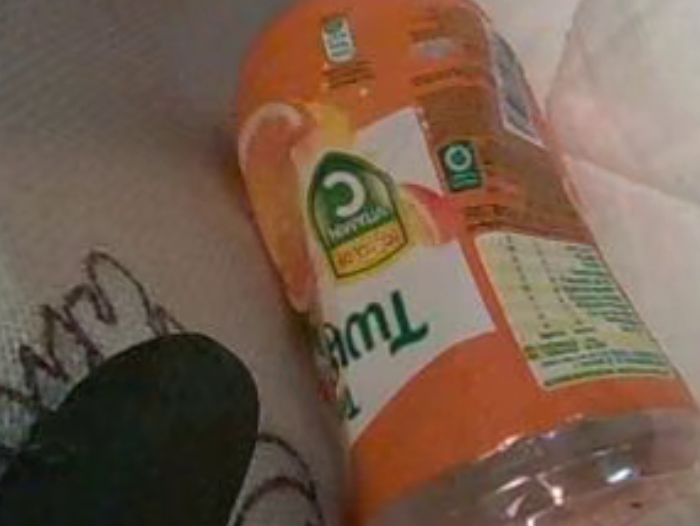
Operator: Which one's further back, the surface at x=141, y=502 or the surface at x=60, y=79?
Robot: the surface at x=60, y=79
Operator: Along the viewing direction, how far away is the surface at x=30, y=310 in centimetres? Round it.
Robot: approx. 11 cm
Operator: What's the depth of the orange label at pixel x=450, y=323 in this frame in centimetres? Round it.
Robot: approx. 13 cm
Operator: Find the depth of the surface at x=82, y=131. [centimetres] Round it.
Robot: approx. 13 cm
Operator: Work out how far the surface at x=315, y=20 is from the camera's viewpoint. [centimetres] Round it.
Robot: approx. 16 cm
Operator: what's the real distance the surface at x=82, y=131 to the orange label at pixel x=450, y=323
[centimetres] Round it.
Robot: approx. 5 cm
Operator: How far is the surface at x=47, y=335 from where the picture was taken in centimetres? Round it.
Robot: approx. 11 cm
